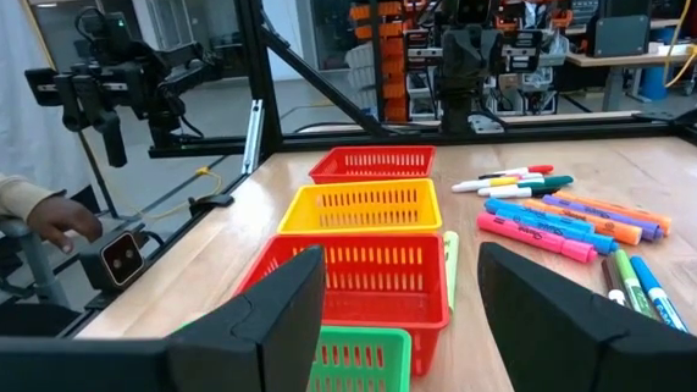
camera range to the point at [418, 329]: 0.239 m
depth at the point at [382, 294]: 0.355 m
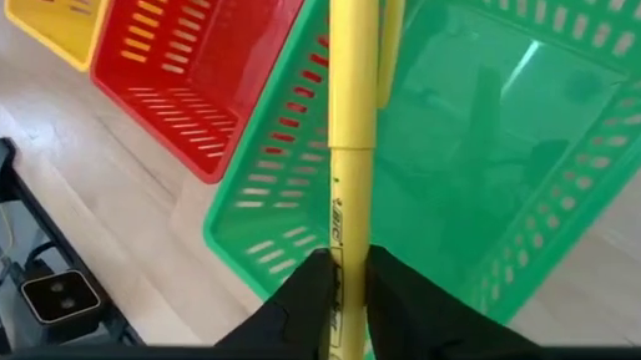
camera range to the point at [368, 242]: 0.094 m
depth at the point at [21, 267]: 0.317 m
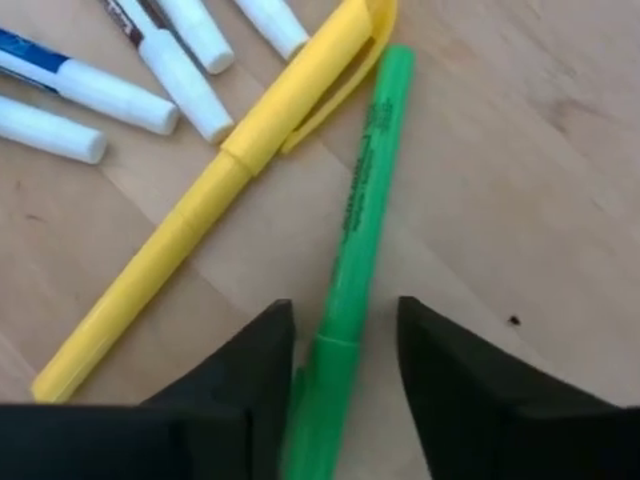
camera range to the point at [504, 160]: 0.099 m
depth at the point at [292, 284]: 0.094 m
